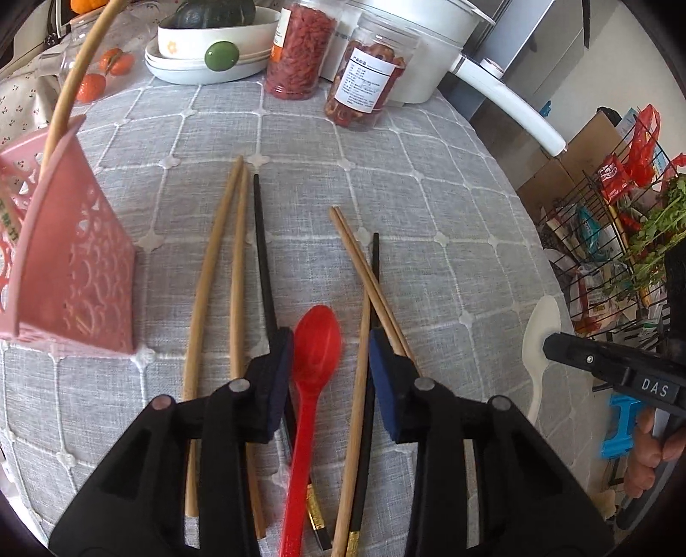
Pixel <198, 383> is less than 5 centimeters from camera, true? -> No
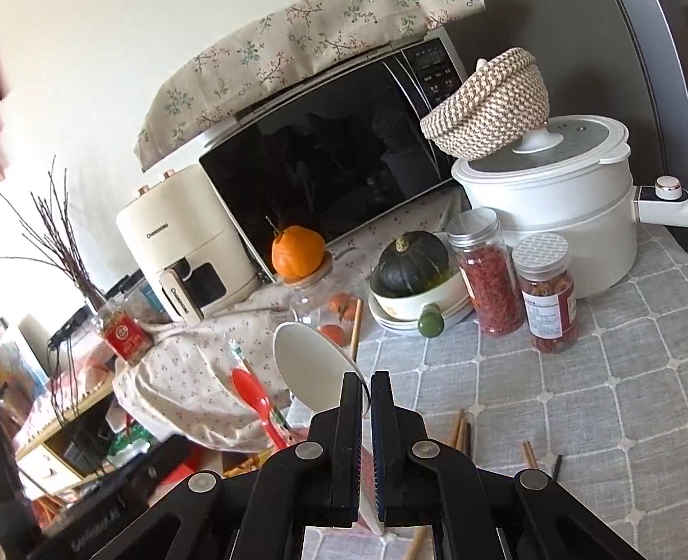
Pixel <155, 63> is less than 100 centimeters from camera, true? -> Yes
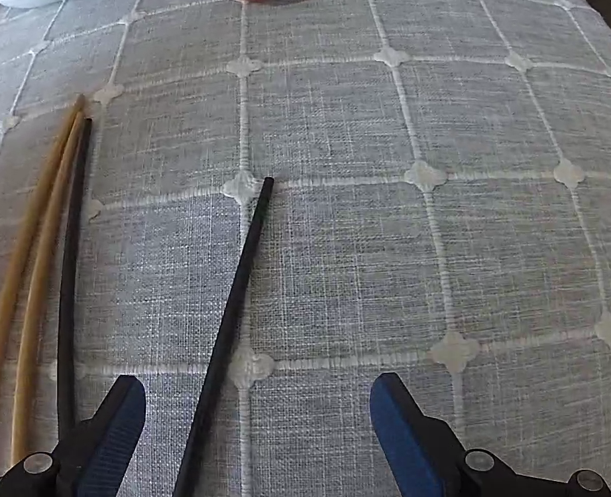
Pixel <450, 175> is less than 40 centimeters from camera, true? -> Yes
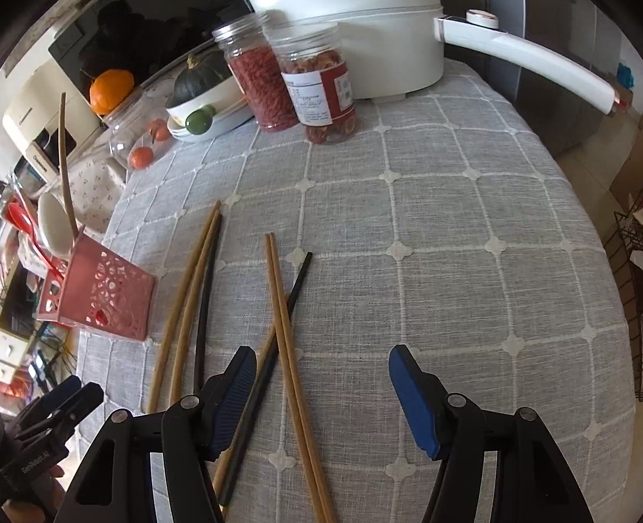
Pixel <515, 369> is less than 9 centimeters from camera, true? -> No
